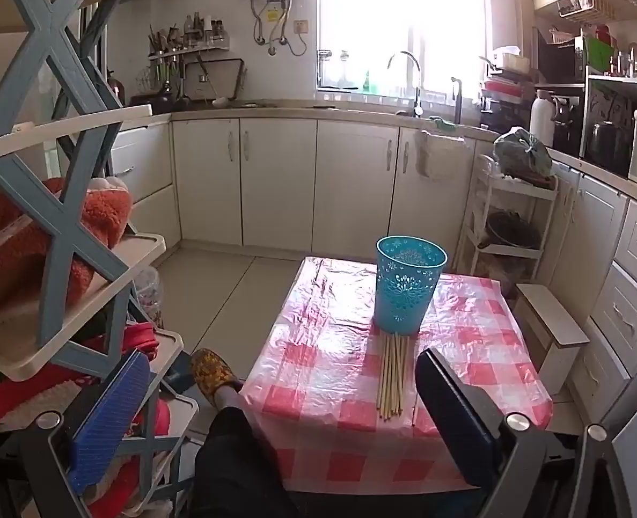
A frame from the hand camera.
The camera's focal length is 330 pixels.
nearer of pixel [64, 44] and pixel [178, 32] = pixel [64, 44]
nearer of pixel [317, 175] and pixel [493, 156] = pixel [493, 156]
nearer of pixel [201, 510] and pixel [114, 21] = pixel [201, 510]
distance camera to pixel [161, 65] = 164 centimetres
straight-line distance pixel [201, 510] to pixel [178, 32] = 232 centimetres
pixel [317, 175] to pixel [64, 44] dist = 140 centimetres
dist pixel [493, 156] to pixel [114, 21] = 223 centimetres
